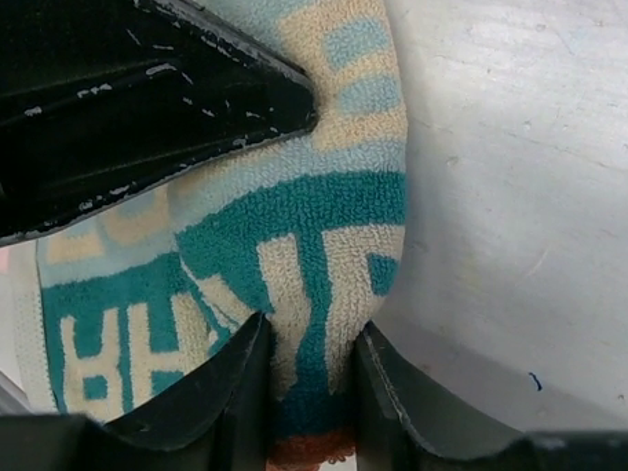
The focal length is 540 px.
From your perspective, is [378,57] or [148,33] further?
[378,57]

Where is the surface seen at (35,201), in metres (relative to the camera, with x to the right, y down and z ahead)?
(-0.061, -0.007, 0.118)

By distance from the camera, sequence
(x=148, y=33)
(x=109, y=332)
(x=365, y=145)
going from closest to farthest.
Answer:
1. (x=148, y=33)
2. (x=365, y=145)
3. (x=109, y=332)

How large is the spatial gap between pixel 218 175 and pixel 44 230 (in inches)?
1.70

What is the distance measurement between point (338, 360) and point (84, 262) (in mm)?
122

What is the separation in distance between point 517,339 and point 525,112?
0.057m

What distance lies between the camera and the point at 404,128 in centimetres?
14.1

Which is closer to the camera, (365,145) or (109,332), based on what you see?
(365,145)

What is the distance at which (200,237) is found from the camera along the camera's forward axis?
14.3cm

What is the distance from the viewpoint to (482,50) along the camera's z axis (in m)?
0.138

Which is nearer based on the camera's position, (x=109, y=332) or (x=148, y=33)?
(x=148, y=33)

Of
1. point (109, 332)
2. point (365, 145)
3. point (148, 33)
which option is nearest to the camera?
point (148, 33)

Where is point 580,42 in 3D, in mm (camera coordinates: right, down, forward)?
(62, -45, 127)

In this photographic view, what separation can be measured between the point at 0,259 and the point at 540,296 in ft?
0.816

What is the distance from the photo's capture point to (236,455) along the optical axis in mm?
77

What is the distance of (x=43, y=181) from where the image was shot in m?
0.118

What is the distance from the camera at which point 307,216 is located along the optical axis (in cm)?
13.1

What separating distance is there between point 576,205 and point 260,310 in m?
0.080

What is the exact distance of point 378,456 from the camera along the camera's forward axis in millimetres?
81

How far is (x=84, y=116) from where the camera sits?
0.115 metres

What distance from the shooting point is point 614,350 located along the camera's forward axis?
0.416 feet

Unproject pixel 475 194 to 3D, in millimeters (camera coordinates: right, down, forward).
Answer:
(42, -11, 142)
